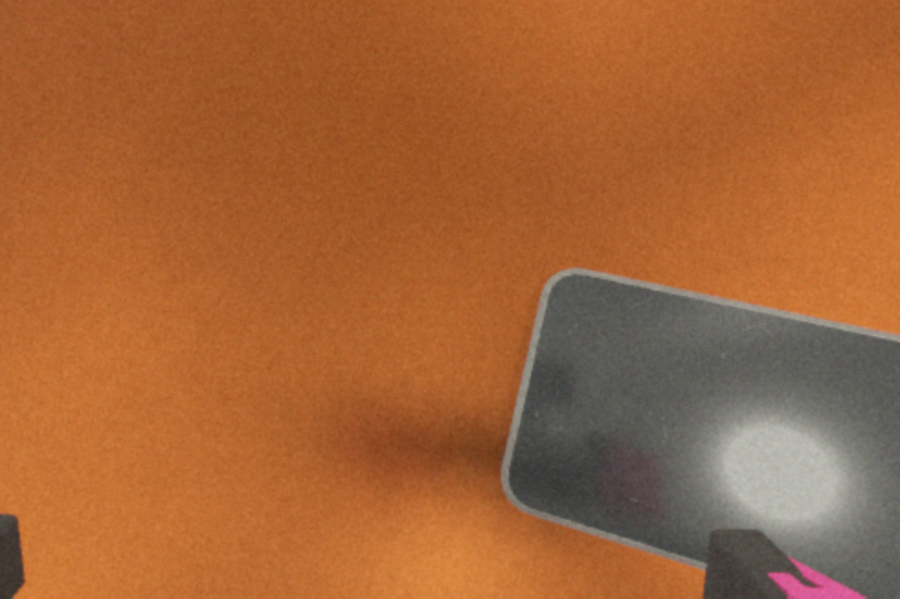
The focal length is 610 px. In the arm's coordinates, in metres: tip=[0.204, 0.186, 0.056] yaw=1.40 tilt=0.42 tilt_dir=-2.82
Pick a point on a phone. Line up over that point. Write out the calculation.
Phone: pixel (739, 432)
Going straight down, the gripper lands at: (439, 466)
Offset right in the picture ≈ 0.080 m
Offset up in the picture ≈ 0.013 m
Picture right, in the arm's axes = (cos(yaw), sin(yaw)) = (cos(1.40), sin(1.40)) = (0.170, 0.985)
Picture up, in the arm's axes = (-sin(yaw), cos(yaw)) = (-0.985, 0.170)
Move = offset right * picture right + offset up * picture up = 0.080 * (0.170, 0.985) + 0.013 * (-0.985, 0.170) = (0.001, 0.081) m
New position = tip + move = (0.204, 0.186) + (0.001, 0.081) = (0.205, 0.267) m
Distance to move = sqrt(0.001^2 + 0.081^2) = 0.081 m
Lined up already (within 0.02 m)? 0.081 >= 0.02, so no
